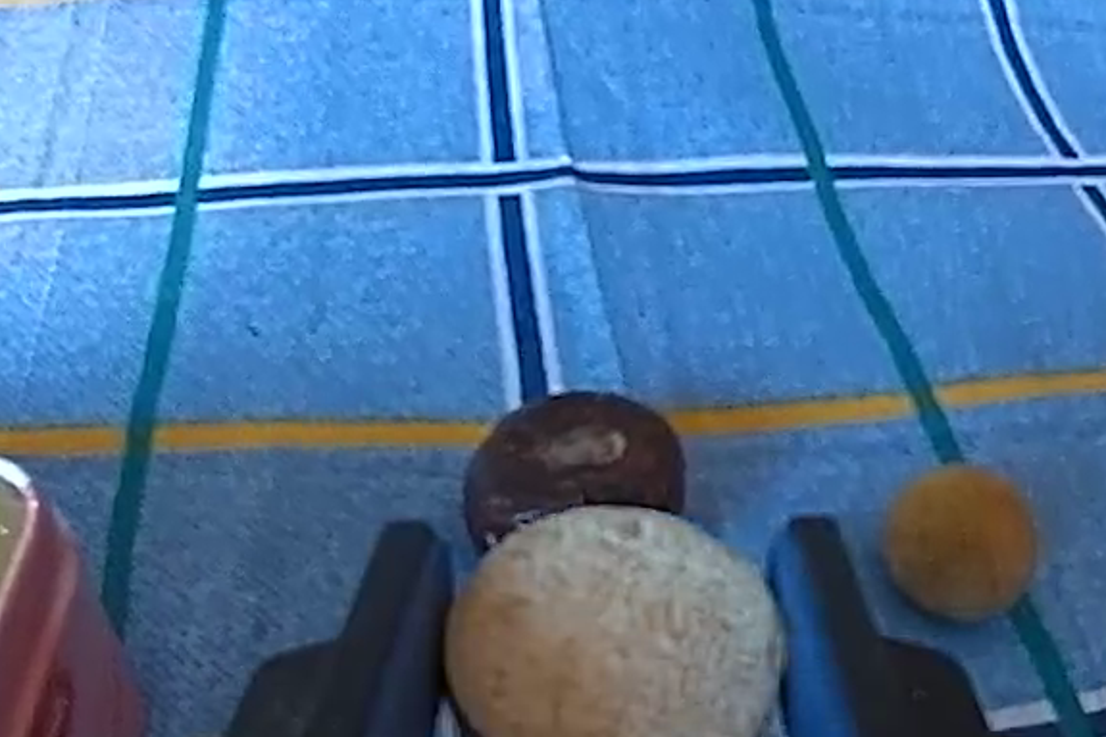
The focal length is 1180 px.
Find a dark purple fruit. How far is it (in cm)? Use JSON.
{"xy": [576, 464], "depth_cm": 18.8}
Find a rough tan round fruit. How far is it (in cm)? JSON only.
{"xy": [614, 676], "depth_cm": 10.7}
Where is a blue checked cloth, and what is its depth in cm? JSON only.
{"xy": [451, 133], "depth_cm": 29.0}
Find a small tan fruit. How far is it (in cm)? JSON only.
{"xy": [960, 541], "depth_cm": 18.4}
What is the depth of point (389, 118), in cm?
29.2
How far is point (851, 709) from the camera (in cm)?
8.7
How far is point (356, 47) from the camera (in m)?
0.307
